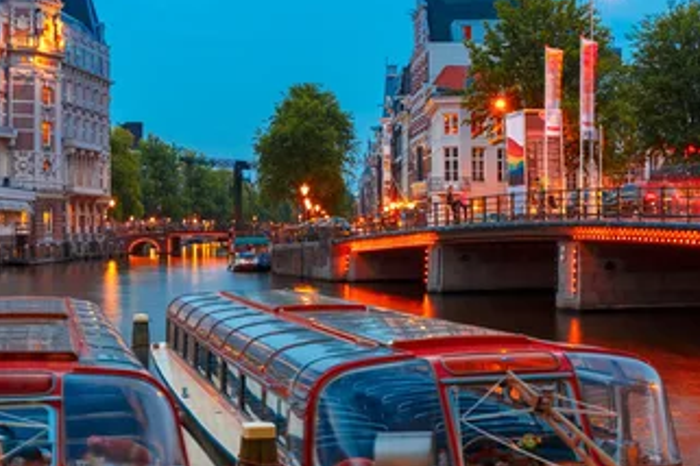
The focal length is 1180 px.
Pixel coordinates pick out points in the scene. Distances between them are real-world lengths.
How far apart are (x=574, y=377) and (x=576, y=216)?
35139 millimetres

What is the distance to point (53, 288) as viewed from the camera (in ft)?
189

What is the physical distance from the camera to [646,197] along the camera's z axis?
41.2 meters

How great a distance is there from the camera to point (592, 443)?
10.3 m

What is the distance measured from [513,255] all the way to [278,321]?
147 feet

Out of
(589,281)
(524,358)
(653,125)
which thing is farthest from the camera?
(653,125)

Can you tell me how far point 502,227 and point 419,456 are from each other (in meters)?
39.0

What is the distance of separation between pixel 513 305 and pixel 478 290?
908 cm

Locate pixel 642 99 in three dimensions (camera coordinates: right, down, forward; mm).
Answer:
(14542, -6692, 60607)

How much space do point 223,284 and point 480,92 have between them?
62.9 feet

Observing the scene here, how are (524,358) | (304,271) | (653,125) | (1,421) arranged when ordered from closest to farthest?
1. (1,421)
2. (524,358)
3. (653,125)
4. (304,271)

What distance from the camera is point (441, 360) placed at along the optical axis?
1106cm

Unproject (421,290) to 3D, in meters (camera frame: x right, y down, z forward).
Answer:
(3.78, 3.07, 62.82)

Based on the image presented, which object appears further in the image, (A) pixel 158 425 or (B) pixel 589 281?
(B) pixel 589 281

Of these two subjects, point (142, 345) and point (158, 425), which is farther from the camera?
point (142, 345)

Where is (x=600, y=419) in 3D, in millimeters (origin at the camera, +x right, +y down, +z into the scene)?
(2339, 1751, 11253)

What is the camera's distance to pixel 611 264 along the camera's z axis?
4667 centimetres

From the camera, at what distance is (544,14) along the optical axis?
2660 inches

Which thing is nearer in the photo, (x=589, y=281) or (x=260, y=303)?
(x=260, y=303)

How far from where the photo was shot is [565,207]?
151ft

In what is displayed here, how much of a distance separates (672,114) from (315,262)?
933 inches

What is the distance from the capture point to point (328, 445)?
433 inches

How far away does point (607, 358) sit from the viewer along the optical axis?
11518 mm
